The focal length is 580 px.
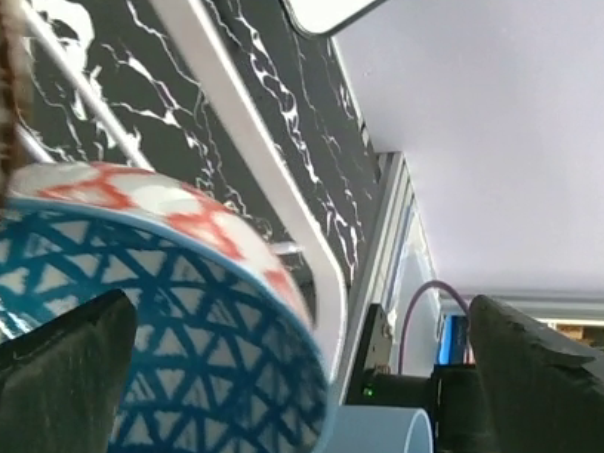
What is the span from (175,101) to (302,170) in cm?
16.1

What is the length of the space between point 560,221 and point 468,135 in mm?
187

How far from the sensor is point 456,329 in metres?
0.941

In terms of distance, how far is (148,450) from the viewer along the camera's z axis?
0.177 meters

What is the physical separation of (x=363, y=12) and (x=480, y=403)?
0.326 meters

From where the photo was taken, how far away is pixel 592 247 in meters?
0.774

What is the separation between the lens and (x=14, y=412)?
0.088 meters

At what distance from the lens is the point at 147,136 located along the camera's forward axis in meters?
0.288

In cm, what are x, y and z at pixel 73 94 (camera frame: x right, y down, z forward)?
(-9.7, -5.6, 24.5)

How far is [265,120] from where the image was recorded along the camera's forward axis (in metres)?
0.400

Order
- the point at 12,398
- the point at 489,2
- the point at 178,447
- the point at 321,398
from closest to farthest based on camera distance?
the point at 12,398 < the point at 321,398 < the point at 178,447 < the point at 489,2

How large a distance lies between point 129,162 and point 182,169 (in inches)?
1.66

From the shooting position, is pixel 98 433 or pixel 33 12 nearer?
pixel 98 433

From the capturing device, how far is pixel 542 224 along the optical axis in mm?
763

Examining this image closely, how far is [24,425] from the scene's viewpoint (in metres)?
0.091

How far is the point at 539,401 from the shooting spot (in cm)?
10.5

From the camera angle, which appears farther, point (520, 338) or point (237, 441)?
point (237, 441)

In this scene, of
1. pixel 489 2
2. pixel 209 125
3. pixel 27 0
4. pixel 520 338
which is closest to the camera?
pixel 520 338

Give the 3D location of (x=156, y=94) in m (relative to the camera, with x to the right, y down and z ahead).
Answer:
(-0.074, -0.067, 0.294)

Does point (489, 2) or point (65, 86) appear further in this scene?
point (489, 2)

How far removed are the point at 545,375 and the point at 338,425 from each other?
0.869ft

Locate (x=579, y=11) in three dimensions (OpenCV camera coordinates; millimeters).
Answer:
(264, -205, 542)

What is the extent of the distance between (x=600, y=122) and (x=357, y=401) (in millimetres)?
401
